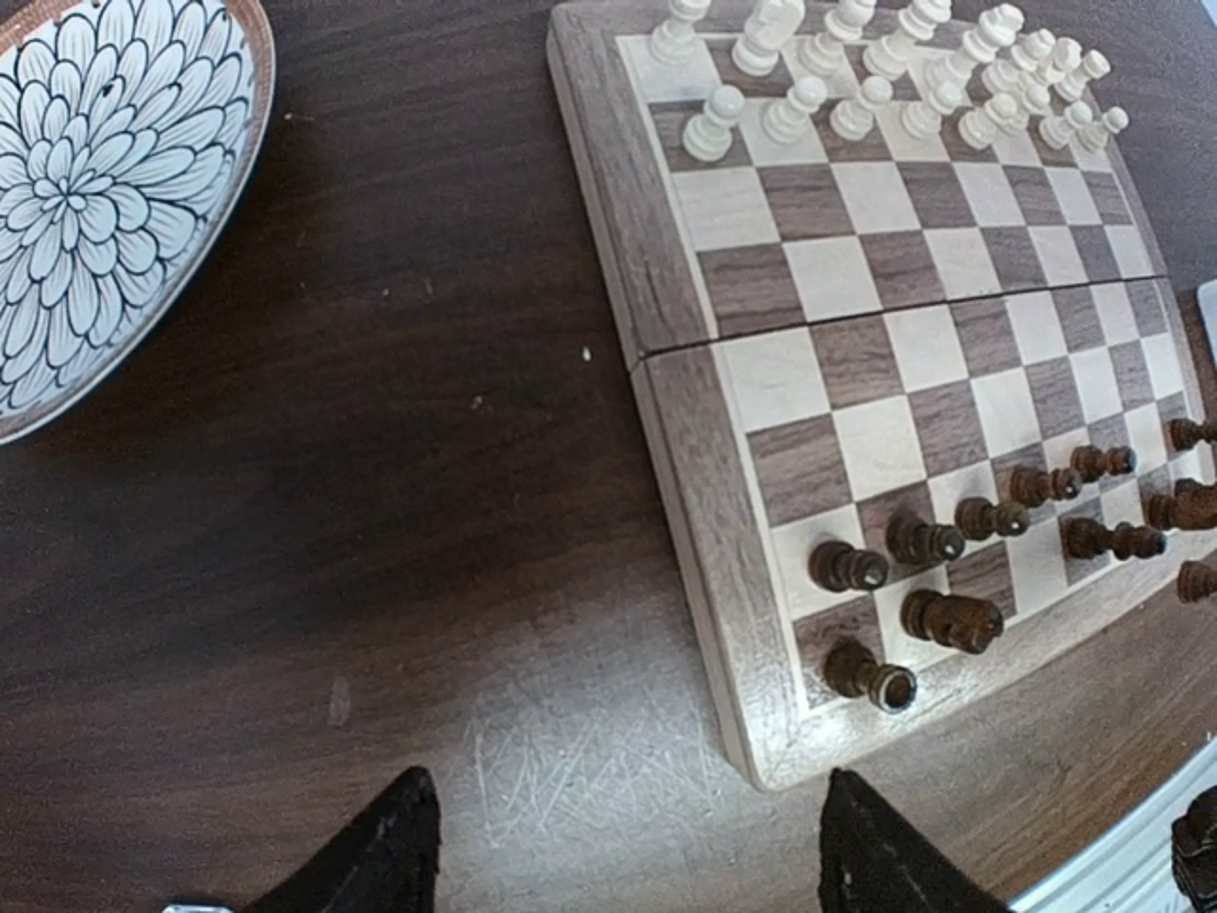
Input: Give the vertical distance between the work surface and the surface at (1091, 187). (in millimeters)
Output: 26 millimeters
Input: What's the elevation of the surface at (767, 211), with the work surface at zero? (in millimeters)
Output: 26 millimeters
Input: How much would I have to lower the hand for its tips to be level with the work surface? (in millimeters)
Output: 109 millimeters
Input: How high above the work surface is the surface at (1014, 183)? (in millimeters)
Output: 26 millimeters
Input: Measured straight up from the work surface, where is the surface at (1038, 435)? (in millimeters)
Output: 25 millimeters
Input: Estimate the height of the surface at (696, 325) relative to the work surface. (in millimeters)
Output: 26 millimeters
